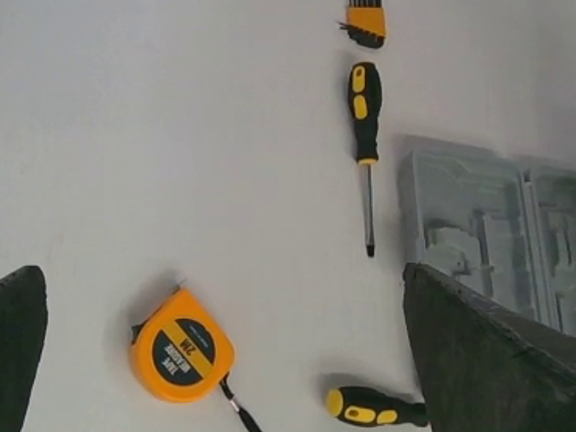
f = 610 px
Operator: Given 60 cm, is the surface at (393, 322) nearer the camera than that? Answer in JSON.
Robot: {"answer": true}
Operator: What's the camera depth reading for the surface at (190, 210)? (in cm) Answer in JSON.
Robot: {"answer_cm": 41.5}
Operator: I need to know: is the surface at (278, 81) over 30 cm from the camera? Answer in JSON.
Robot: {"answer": true}
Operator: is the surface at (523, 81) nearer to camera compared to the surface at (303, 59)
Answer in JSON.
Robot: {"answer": false}
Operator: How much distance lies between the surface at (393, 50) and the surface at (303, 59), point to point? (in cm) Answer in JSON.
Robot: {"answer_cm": 9.6}
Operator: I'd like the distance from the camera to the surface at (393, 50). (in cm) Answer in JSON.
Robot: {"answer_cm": 54.2}
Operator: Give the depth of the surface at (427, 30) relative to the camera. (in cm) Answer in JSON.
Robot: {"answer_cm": 56.8}
